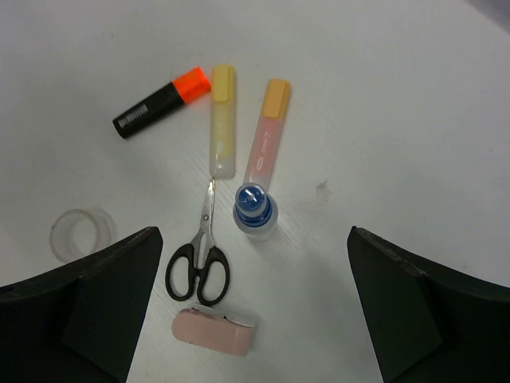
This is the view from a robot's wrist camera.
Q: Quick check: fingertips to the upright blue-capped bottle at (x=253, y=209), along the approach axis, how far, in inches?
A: 0.9 in
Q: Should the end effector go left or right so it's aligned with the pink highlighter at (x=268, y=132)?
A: Right
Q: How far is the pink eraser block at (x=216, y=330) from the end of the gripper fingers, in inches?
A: 5.3 in
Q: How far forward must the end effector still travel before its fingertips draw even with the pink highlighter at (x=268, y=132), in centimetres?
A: 15.8 cm
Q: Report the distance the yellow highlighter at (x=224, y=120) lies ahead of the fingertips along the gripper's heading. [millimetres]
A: 171 mm
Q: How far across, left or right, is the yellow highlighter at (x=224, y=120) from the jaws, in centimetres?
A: 2.9 cm left
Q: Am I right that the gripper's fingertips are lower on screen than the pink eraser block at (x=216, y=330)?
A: No
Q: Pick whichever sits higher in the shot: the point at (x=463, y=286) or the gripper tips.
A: The gripper tips
